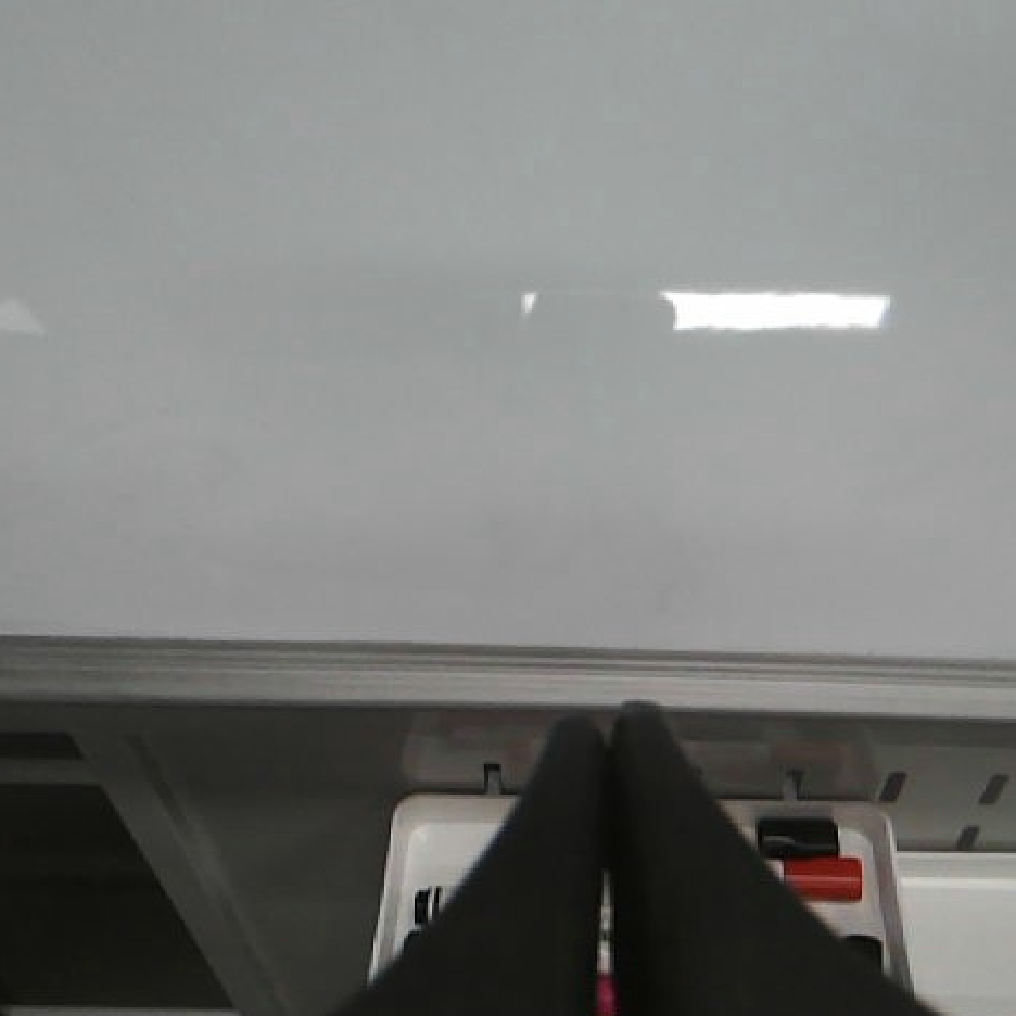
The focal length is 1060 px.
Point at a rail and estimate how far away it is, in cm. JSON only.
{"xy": [604, 680], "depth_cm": 30.8}
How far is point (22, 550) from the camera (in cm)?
30.3
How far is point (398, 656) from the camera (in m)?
0.309
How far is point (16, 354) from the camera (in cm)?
29.1
